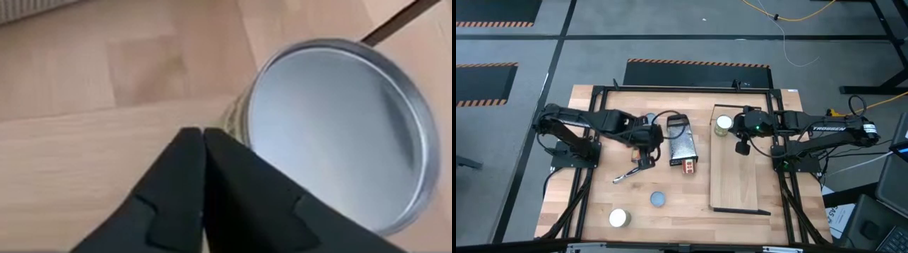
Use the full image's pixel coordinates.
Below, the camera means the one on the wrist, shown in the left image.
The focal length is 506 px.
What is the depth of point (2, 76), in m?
0.302
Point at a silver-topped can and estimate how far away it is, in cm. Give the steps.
Position in the image: (342, 131)
Opposite edges: (265, 65), (434, 186)
Apparent size = √((434 − 265)² + (186 − 65)²) = 208 px
Actual size ≈ 6.9 cm
Depth = focal length × actual size / apparent size = 506 × 6.9 / 208 = 16.8 cm
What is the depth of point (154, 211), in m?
0.068
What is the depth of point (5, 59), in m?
0.306
